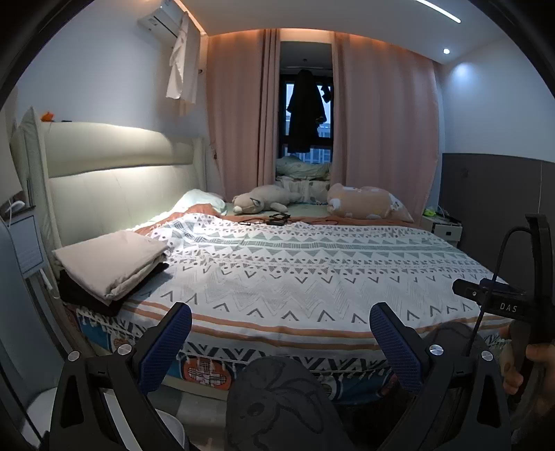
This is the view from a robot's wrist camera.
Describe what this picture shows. A wide-angle view of a bedroom shows a large bed with a patterned cover, a padded headboard, plush toys and tall curtains by a window, with black gripper fingers in the foreground.
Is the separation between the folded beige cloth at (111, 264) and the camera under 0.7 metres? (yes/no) yes
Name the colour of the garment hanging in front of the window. The hanging garment is black.
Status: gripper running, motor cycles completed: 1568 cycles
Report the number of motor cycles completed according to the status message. 1568 cycles
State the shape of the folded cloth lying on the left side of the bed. The folded cloth is roughly rectangular.
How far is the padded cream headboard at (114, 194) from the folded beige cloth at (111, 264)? 0.59 metres
